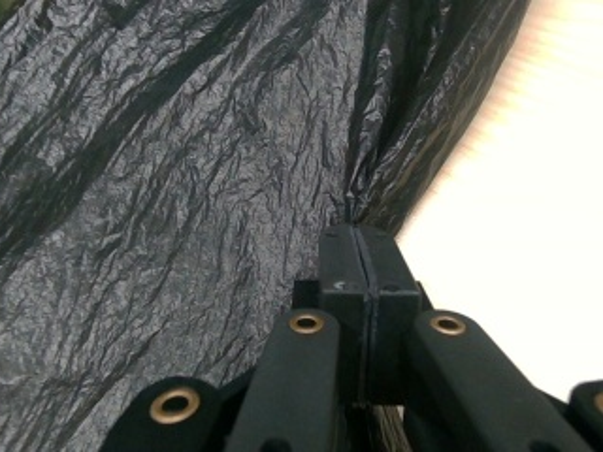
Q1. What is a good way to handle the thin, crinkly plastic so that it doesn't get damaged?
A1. Pull gently to avoid tearing

Q2. Depth of the spot at pixel x=147, y=145 from the viewer (meters)? Use a full sentence.
A2. The picture puts the spot at pixel x=147, y=145 at a depth of 0.141 m.

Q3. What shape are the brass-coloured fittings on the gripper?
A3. Round rings

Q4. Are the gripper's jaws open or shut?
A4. The gripper's jaws are shut.

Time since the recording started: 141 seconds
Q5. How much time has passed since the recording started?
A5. 141 seconds have passed since the recording started.

Q6. Estimate the real-world distance between the spot at pixel x=221, y=145 and the spot at pixel x=198, y=177. (in meters) Use a full sentence.
A6. distance from the spot at pixel x=221, y=145 to the spot at pixel x=198, y=177 is roughly 0.014 m

